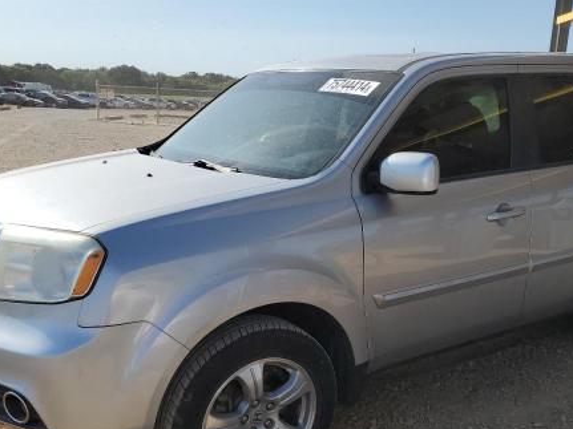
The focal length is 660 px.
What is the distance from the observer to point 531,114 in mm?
3501

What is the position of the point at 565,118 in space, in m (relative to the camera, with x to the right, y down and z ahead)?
(1.57, -0.54, 3.67)

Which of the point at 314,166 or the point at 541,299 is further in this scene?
the point at 541,299

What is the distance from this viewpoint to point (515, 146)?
134 inches

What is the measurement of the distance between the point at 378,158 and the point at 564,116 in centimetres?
139

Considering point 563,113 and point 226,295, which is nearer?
point 226,295

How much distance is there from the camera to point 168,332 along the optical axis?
7.66ft

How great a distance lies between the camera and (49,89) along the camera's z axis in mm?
70935

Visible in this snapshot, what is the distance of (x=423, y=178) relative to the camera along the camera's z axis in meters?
2.68

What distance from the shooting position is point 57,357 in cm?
222

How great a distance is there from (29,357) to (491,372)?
107 inches

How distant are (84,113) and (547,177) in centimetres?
3988

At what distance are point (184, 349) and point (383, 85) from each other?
1570 mm

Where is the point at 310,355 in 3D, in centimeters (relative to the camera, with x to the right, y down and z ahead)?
(10, 58, 271)

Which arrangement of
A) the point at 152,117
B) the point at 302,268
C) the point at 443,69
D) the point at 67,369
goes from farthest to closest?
the point at 152,117 → the point at 443,69 → the point at 302,268 → the point at 67,369

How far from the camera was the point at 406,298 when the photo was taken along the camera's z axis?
118 inches

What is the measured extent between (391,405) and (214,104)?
6.71 ft

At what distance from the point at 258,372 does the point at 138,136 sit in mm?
19313

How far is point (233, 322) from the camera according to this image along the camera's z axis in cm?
255

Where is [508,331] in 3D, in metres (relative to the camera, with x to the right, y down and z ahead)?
(1.22, 0.64, 3.56)

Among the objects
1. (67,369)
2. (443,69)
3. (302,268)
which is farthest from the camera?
(443,69)

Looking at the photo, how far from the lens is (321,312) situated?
9.15 ft

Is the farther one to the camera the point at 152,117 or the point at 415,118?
the point at 152,117
